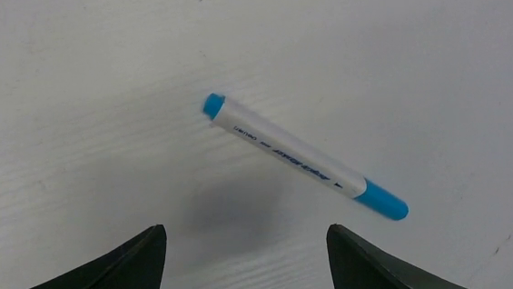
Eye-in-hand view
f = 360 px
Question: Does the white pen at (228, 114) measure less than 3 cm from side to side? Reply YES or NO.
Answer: YES.

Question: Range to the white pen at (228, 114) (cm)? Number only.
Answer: 17.4

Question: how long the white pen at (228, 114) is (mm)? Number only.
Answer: 126

